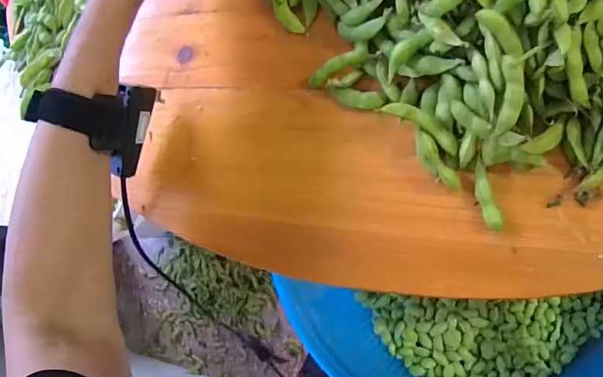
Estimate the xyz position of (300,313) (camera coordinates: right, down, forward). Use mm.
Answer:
(-3, 106, 396)

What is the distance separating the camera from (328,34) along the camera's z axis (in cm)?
34.0

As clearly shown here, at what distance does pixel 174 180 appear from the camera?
0.371 metres

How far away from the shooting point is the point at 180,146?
1.229 ft

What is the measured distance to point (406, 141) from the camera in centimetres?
31.2

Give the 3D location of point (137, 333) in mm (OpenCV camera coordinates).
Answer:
(-490, 405, 1268)

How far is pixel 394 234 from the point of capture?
0.308 meters

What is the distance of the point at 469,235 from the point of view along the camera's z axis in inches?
11.49

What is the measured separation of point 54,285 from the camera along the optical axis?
0.841 ft

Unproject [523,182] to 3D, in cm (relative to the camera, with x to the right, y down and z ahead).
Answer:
(14.4, -0.5, 28.3)

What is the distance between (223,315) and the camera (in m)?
1.180

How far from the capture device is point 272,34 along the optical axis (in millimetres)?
358
